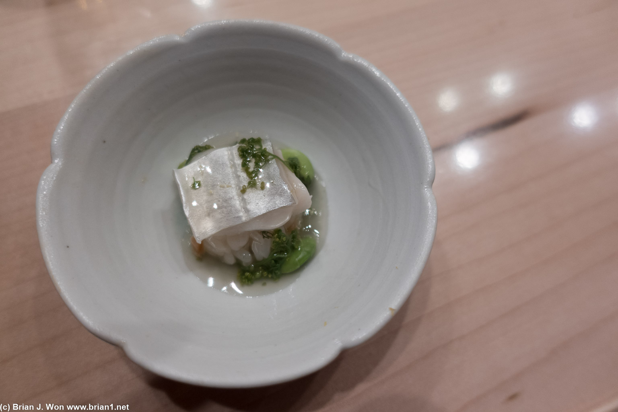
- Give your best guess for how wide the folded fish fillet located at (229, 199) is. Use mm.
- 35 millimetres or so.
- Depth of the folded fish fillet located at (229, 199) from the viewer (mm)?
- I'd say 137 millimetres.
